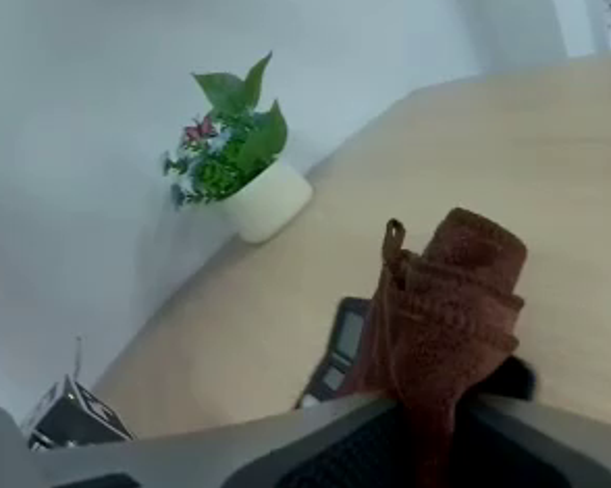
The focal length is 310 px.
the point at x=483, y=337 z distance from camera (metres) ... 0.083
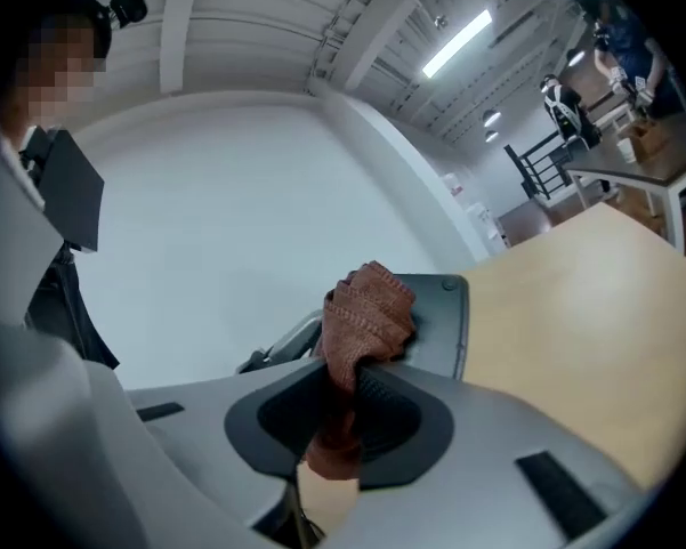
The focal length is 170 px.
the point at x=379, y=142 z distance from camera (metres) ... 1.158
